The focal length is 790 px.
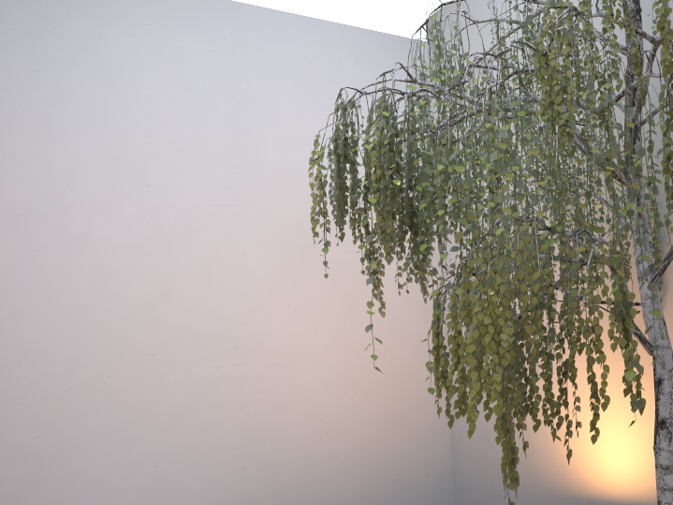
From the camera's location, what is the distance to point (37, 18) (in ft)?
14.7

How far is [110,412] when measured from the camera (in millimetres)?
4320

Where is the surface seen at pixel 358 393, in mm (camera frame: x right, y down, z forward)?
(146, 839, 4856)

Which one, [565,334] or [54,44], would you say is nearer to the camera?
[565,334]

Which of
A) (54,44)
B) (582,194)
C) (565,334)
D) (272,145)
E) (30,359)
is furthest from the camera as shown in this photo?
(272,145)

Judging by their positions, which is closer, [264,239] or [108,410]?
[108,410]

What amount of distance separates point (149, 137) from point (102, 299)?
34.5 inches

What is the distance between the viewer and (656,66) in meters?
3.50

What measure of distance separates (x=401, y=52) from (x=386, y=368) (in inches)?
81.6

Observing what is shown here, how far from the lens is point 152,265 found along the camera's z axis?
14.8ft

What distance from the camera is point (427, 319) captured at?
16.8 ft

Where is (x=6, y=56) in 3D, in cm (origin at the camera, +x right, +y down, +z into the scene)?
(-152, -93, 440)

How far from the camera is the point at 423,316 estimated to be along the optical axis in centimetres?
511

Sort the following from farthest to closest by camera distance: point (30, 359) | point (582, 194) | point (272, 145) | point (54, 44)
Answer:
point (272, 145), point (54, 44), point (30, 359), point (582, 194)

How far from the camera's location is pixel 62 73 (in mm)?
4487

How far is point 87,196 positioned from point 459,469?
8.57 feet

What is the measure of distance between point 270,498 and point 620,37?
3050mm

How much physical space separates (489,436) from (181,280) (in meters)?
1.94

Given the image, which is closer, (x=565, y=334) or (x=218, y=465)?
(x=565, y=334)

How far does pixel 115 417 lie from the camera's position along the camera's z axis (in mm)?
4324

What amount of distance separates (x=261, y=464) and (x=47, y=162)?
1.87 metres

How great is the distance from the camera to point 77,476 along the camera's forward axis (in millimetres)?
4222

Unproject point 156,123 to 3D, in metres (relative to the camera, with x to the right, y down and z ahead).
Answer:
(-0.92, -0.68, 4.63)
